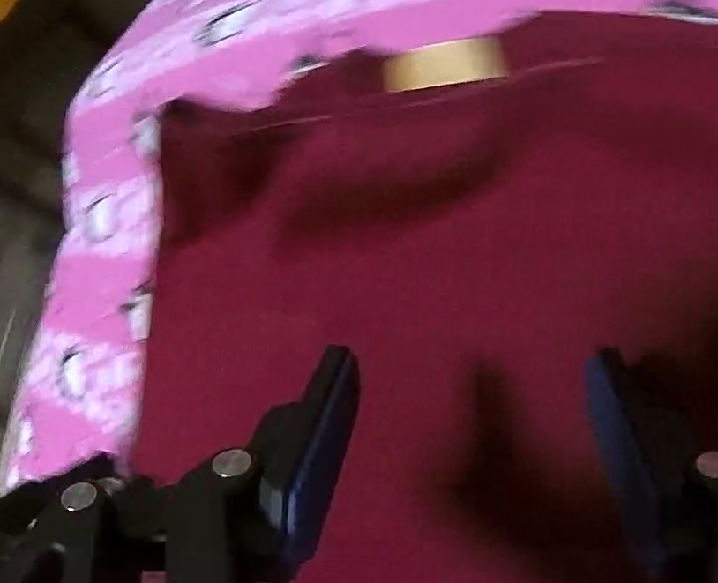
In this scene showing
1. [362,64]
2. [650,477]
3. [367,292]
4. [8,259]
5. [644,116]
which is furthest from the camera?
[8,259]

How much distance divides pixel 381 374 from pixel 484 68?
0.122 metres

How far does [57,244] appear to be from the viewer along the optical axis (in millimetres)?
2145

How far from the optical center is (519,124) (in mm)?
181

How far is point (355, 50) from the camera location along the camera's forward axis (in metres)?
0.238

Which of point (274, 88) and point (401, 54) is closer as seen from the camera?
point (401, 54)

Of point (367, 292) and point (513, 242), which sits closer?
point (513, 242)

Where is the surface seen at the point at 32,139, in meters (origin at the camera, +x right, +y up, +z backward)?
(-0.943, 0.375, -1.286)

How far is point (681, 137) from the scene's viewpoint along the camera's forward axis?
0.142m

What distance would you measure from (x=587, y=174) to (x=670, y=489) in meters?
0.126

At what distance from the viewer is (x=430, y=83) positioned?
0.204 metres

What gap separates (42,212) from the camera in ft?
6.495

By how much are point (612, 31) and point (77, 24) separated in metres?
2.518

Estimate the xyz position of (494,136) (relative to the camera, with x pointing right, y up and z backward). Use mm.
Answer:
(49, 56, -187)

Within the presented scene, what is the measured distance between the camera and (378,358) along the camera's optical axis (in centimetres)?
19.6

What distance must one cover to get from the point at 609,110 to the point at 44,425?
0.506 meters

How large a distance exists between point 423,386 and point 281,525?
11.0 centimetres

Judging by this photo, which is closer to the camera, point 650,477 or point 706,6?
point 650,477

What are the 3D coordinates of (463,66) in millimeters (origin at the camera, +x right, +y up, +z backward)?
(39, 88, -196)

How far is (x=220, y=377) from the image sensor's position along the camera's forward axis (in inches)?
9.50

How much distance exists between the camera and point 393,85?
8.74 inches

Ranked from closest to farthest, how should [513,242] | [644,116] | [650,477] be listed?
[650,477] → [644,116] → [513,242]

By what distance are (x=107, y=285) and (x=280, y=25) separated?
0.262 metres
